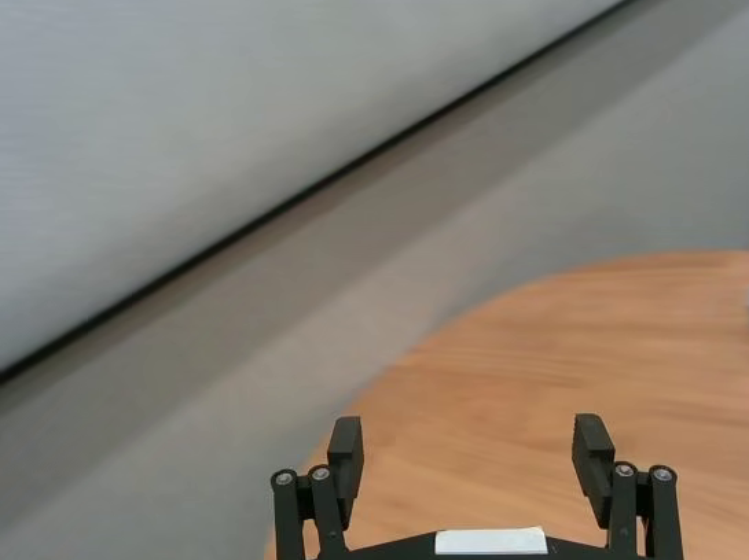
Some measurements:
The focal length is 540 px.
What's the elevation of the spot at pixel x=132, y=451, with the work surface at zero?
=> about 111 millimetres
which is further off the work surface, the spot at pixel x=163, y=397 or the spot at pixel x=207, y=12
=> the spot at pixel x=207, y=12
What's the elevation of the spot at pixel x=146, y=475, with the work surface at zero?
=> about 81 millimetres
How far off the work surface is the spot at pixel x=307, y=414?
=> about 18 millimetres
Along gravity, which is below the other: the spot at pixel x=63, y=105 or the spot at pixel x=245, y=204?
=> the spot at pixel x=245, y=204
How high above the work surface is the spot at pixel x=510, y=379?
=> about 0 millimetres
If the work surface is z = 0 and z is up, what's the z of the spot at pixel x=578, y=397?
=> about 0 millimetres
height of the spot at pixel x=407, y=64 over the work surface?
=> about 310 millimetres
